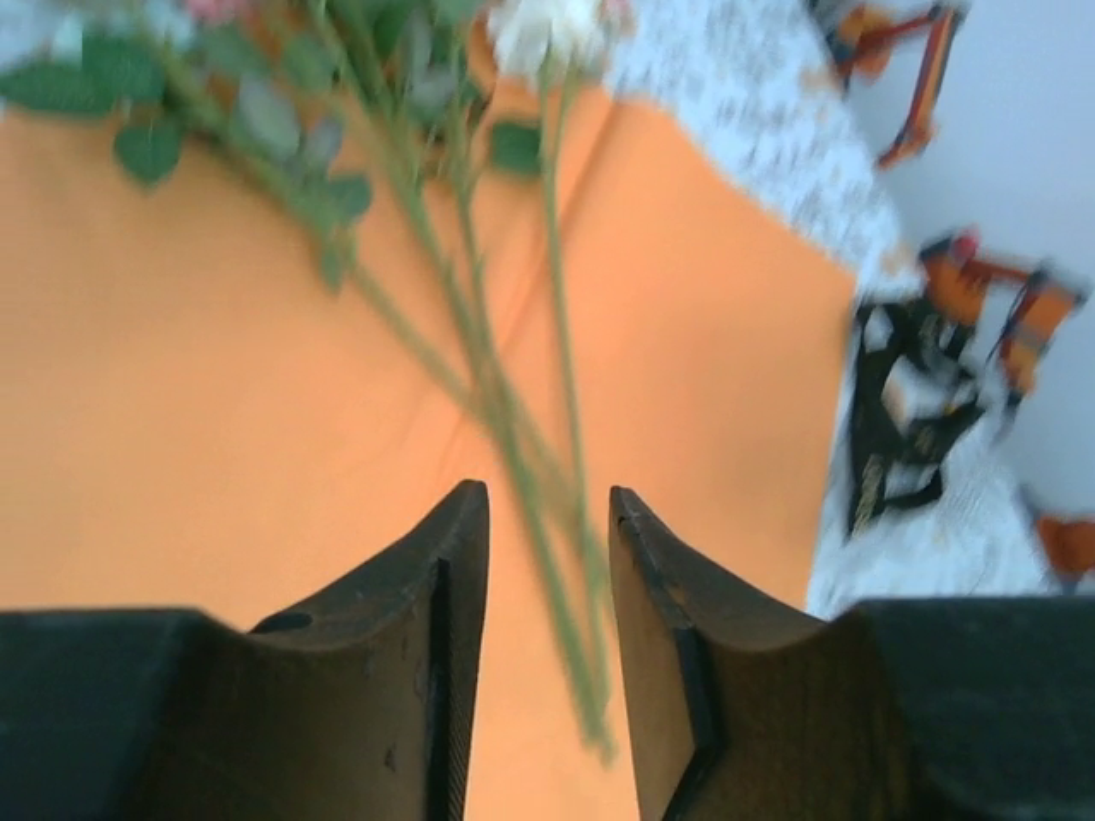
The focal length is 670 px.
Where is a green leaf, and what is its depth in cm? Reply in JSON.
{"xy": [40, 86], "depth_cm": 31.4}
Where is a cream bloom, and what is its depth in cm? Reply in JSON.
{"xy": [575, 33], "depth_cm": 45.2}
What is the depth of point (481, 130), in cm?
46.3
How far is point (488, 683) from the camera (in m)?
0.367
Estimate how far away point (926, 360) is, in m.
0.603
